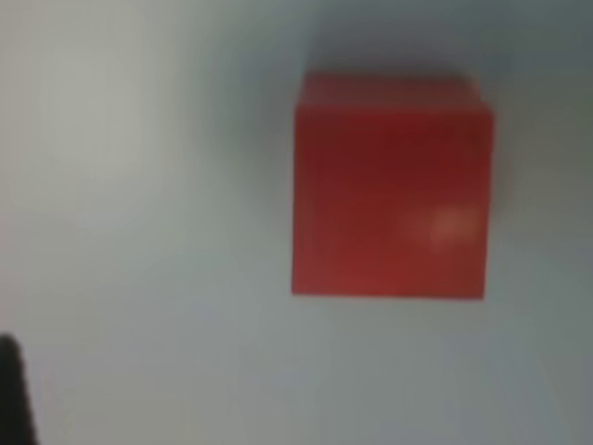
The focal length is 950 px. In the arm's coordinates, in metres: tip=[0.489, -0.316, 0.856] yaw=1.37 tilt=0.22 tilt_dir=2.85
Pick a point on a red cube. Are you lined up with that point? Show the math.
Red cube: pixel (392, 184)
Going straight down, the gripper lands at: (390, 214)
Error right in the picture ≈ 0.001 m
Error up in the picture ≈ 0.006 m
Picture right, in the arm's axes = (cos(yaw), sin(yaw)) = (cos(1.37), sin(1.37)) = (0.199, 0.980)
Picture up, in the arm's axes = (-sin(yaw), cos(yaw)) = (-0.980, 0.199)
Move = error right · picture right + error up · picture up = 0.001 · (0.199, 0.980) + 0.006 · (-0.980, 0.199) = (-0.006, 0.002) m
Target = tip + move = (0.489, -0.316) + (-0.006, 0.002) = (0.483, -0.314) m
Distance to move = √((-0.006)² + 0.002²) = 0.006 m
Lined up (within 0.02 m)? 0.006 < 0.02, so yes
